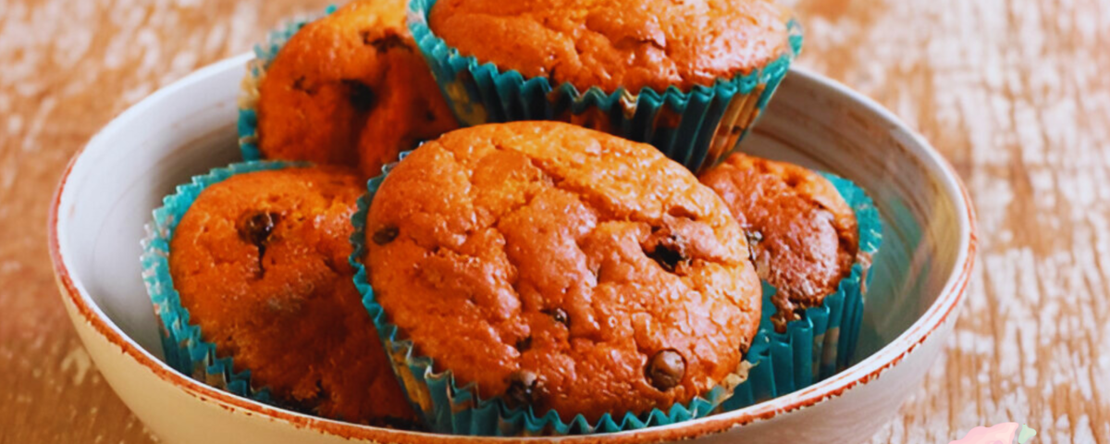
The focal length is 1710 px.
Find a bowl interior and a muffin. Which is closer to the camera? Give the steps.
Bowl interior: pixel (783, 129), depth ~ 36.2 cm
Muffin: pixel (559, 272), depth ~ 26.8 cm
Depths: 26.8 < 36.2
Closer to the camera: muffin
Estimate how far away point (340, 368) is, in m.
0.29
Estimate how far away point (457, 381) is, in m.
0.26
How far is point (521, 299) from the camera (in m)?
0.27
